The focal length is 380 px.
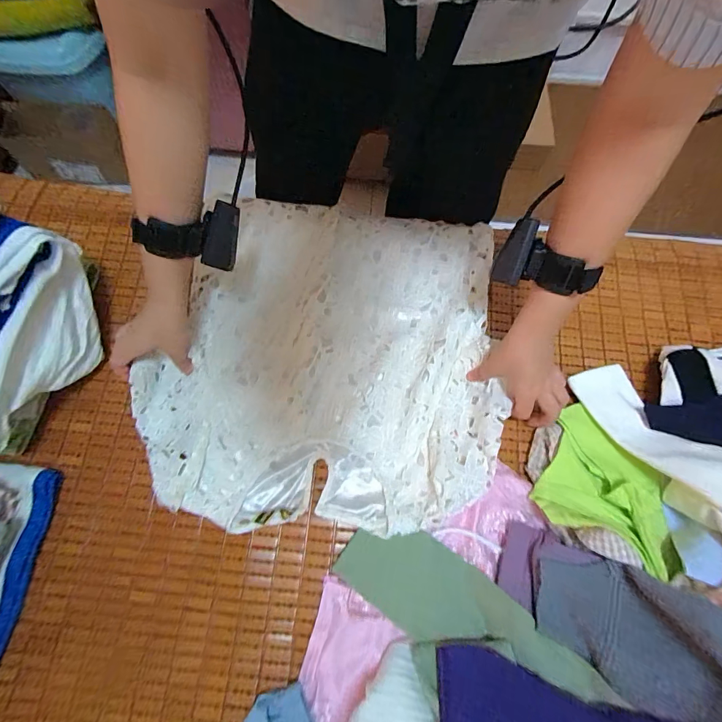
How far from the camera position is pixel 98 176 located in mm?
1299

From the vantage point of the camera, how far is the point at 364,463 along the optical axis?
18.32 inches

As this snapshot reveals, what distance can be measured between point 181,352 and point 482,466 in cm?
39.2

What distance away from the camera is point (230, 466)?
0.459 meters

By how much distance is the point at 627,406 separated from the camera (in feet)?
1.583

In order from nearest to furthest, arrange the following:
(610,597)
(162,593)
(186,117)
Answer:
(186,117), (610,597), (162,593)

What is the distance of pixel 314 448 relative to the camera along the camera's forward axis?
468mm

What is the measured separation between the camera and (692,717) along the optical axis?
11.76 inches

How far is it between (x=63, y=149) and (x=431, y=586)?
1.665m

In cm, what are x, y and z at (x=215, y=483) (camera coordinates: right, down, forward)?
(-17.4, 14.7, 44.8)

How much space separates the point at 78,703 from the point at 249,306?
1.569 feet

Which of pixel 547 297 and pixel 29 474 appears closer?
pixel 547 297

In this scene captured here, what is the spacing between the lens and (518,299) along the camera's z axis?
0.543m

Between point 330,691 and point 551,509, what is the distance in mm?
305

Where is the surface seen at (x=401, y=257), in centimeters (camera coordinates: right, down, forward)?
(5.9, -15.0, 54.7)

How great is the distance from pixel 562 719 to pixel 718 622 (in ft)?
0.522

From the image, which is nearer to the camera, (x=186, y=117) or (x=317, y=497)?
(x=186, y=117)

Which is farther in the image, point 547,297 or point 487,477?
point 487,477

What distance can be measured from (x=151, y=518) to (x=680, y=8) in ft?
2.048

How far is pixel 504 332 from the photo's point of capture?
53.8 cm

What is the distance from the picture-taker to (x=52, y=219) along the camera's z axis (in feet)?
1.913

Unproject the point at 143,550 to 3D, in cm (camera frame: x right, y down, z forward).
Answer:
(-25.6, 22.3, 44.3)

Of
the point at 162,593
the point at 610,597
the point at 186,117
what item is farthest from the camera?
the point at 162,593
